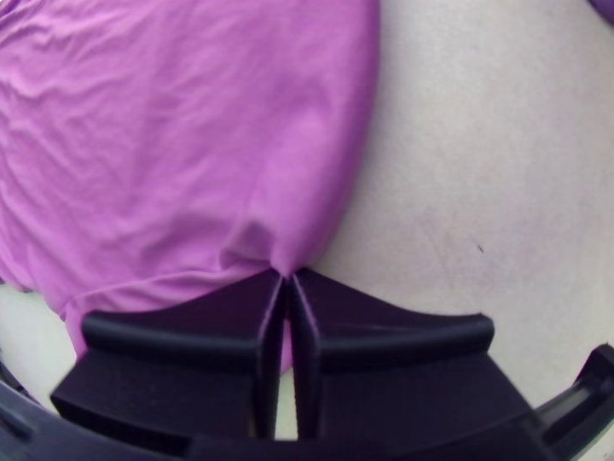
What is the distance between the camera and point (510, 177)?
0.312 ft

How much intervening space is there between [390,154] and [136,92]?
0.121 meters

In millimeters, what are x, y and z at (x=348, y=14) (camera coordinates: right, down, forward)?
(18, -83, 91)

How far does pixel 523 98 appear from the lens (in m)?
0.087

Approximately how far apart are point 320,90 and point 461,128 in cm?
5.6

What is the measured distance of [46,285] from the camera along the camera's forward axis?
5.84 inches

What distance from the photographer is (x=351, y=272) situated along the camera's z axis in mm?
114

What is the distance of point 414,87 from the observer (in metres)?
0.097

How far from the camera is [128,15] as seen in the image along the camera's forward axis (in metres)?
0.111

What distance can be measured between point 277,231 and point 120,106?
10.5 centimetres

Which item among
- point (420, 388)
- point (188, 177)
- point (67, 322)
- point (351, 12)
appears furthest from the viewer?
point (67, 322)

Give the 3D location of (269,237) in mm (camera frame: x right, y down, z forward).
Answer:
(-14, 3, 107)

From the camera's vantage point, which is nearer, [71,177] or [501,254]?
[501,254]

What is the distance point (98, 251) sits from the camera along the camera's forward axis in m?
0.133

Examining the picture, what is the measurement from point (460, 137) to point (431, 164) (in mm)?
16

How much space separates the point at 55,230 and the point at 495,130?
246 millimetres

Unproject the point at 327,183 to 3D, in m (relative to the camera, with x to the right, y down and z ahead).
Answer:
(0.007, -0.016, 0.101)

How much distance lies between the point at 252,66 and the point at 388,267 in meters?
0.096

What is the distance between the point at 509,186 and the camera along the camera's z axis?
3.76 inches

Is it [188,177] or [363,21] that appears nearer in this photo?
[363,21]

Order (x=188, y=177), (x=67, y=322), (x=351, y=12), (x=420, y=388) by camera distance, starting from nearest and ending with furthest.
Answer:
(x=420, y=388)
(x=351, y=12)
(x=188, y=177)
(x=67, y=322)

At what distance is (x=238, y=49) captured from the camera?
0.335ft

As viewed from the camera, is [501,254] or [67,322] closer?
[501,254]
